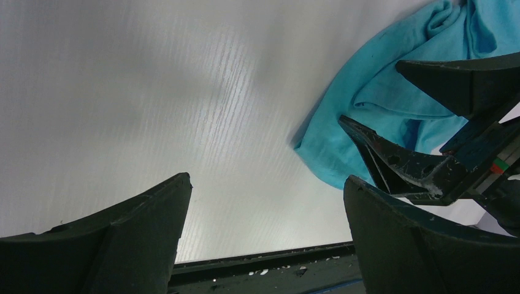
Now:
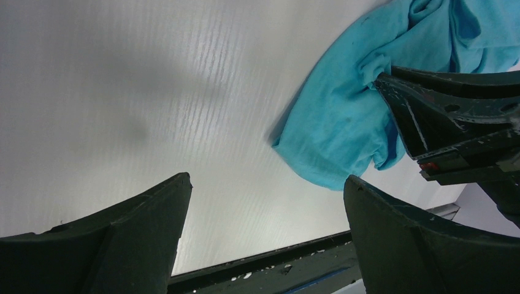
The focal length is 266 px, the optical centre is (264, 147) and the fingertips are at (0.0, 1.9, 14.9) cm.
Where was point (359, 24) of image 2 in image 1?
[377, 38]
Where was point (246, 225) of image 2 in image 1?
[266, 220]
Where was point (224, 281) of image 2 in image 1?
[242, 274]
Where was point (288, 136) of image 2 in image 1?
[309, 139]
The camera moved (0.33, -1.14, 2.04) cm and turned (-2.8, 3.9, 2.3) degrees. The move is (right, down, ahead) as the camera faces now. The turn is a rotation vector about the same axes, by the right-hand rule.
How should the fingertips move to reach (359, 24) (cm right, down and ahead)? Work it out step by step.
In image 1: (377, 38)
Lens distortion: small
Without the rotation = (377, 38) rotated by (2.8, -3.9, -2.3) degrees = (354, 21)
Parallax in x = 354 - 359 = -5 px, too small to triangulate
Depth by eye ≈ 21.4 cm
Right of the camera = (x - centre x) × depth / focal length = (359 - 264) × 21.4 / 266 = 7.6 cm
Down from the camera = (y - centre y) × depth / focal length = (24 - 147) × 21.4 / 266 = -9.9 cm
From the fingertips = (right, down, depth) - fingertips = (7.6, -9.9, 21.4) - (0.0, 1.9, 14.9) = (7.6, -11.8, 6.5) cm
Between the fingers? no
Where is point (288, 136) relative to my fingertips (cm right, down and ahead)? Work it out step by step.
In image 1: (309, 139)
Lens distortion: small
Without the rotation = (309, 139) rotated by (2.8, -3.9, -2.3) degrees = (290, 125)
Parallax in y = 125 - 136 = -11 px
Pixels from centre = 125 - 147 = -22 px
Depth = (focal length × move down - pixels from centre × move ahead) / parallax = (266 × (-1.14) - (-22) × 2.04) / (-11) = (-303.24 - (-44.88)) / (-11) = -258.36 / (-11) = 23.5 cm
Right of the camera = (x - centre x) × depth / focal length = (288 - 264) × 23.5 / 266 = 2.1 cm
Down from the camera = (y - centre y) × depth / focal length = (136 - 147) × 23.5 / 266 = -1.0 cm
From the fingertips = (right, down, depth) - fingertips = (2.1, -1.0, 23.5) - (0.0, 1.9, 14.9) = (2.1, -2.9, 8.6) cm
Between the fingers? no
